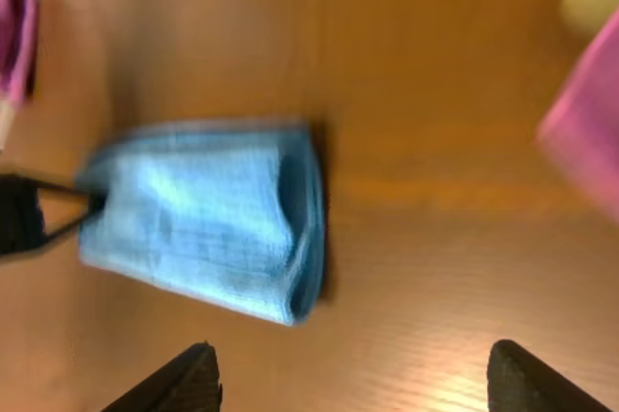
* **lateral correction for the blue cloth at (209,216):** Left.
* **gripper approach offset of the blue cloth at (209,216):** 19.4 centimetres.
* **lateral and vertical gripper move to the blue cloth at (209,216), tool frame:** 9.2 centimetres to the left, then 5.3 centimetres down.
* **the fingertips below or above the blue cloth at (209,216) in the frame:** Below.
